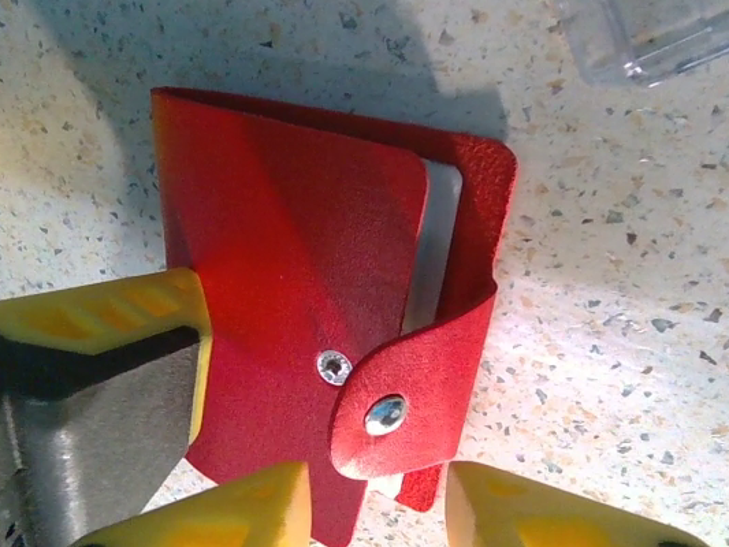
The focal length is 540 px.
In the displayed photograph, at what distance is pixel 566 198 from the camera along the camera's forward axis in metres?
0.112

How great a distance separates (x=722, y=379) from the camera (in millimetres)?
114

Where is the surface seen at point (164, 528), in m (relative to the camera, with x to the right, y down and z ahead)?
(-0.026, 0.033, 0.068)

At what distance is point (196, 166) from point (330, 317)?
0.046 m

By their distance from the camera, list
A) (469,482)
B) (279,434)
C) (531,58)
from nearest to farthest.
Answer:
(469,482) < (531,58) < (279,434)

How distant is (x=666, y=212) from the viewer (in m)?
0.106

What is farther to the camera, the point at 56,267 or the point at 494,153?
the point at 56,267

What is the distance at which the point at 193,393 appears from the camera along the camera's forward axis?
11.2 cm

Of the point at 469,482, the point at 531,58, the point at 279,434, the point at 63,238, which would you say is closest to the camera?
the point at 469,482

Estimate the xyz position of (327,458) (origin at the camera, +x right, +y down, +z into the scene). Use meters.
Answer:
(-0.009, 0.046, 0.132)

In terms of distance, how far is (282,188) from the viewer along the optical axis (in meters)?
0.115

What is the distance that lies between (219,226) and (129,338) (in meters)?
0.038

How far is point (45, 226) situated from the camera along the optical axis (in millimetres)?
168

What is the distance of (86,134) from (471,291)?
0.113 meters

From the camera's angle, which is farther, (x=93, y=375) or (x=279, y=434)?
(x=279, y=434)

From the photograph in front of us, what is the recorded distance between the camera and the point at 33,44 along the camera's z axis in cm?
14.4

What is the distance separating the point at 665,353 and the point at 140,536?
109mm

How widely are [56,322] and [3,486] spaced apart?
26 millimetres

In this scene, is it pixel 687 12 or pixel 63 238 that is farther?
pixel 63 238

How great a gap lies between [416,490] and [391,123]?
0.327 ft

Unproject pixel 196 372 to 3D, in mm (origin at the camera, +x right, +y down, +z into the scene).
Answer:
(-34, 20, 109)

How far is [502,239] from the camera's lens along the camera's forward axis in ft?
0.393

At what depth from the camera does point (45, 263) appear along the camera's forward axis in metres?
0.175
